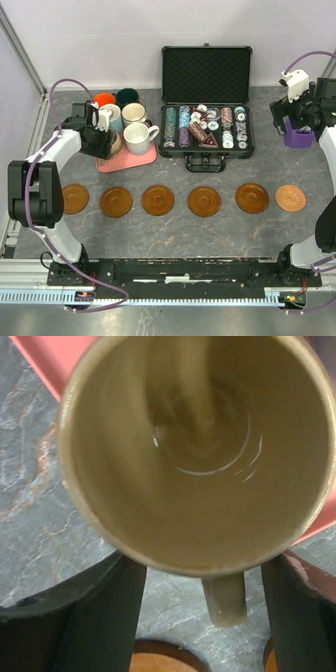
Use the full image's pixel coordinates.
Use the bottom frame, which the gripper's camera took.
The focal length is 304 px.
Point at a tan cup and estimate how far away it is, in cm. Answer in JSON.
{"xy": [199, 455], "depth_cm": 15.7}
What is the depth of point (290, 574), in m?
0.096
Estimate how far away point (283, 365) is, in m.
0.091
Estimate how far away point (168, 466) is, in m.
0.154
